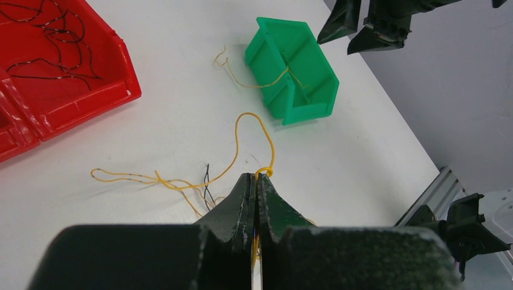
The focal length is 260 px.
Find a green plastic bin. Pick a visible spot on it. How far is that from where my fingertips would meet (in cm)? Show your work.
Where the fingertips would meet: pixel (257, 180), depth ≈ 14.9 cm
Green plastic bin: pixel (284, 35), depth ≈ 50.3 cm
Forward = object depth - fingertip depth = 50.3 - 14.9 = 35.4 cm
Right of the fingertips ≈ 4.7 cm
Down from the fingertips ≈ -23.3 cm
Total distance = √(forward² + right² + down²) = √(35.4² + 4.7² + (-23.3)²) = 42.6 cm
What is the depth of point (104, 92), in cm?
29.5
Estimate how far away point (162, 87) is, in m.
0.385
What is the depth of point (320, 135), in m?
0.505
